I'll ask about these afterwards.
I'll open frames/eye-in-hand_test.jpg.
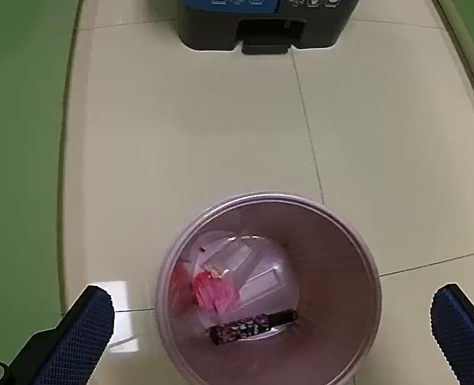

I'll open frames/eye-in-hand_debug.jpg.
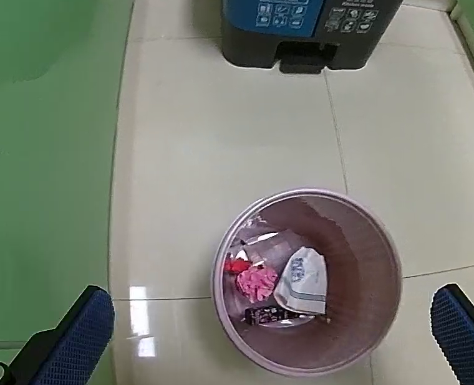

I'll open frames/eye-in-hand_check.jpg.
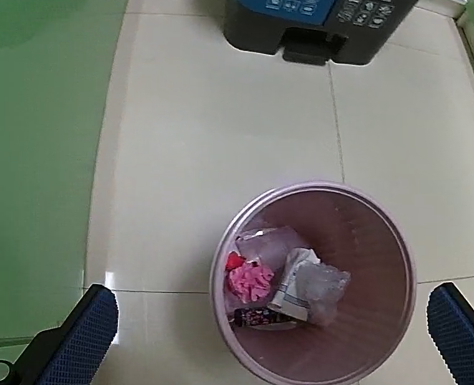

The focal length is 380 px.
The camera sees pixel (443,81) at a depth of 86.5 cm.
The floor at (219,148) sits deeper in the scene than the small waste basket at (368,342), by 32.6 cm.
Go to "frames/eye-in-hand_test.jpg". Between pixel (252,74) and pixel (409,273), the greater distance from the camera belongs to pixel (252,74).
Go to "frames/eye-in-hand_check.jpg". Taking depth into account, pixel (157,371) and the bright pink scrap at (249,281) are 24.4 cm apart.
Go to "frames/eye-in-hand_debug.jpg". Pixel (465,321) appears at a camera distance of 8.3 cm.
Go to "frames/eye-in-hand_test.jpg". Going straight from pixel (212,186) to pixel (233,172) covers 4.7 cm.
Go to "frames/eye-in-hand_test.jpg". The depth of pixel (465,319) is 8.3 cm.
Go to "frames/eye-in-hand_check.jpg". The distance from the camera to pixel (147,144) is 69.0 cm.
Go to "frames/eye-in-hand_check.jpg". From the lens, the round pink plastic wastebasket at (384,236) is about 39.2 cm away.
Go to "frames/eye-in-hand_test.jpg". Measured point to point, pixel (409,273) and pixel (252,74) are 49.9 cm apart.
